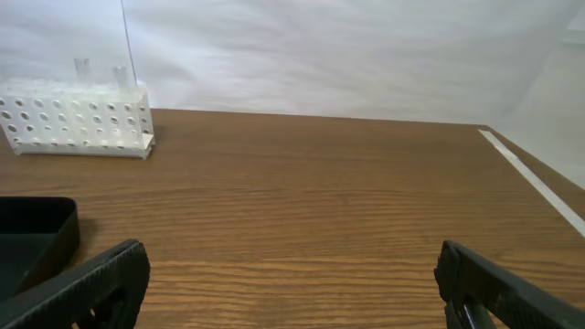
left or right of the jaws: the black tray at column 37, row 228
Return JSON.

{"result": "left"}

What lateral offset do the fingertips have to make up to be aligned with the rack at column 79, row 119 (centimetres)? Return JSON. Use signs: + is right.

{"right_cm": -31.0}

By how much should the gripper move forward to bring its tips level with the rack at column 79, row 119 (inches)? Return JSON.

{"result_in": 11.2}

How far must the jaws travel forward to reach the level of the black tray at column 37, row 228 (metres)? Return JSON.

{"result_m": 0.131}

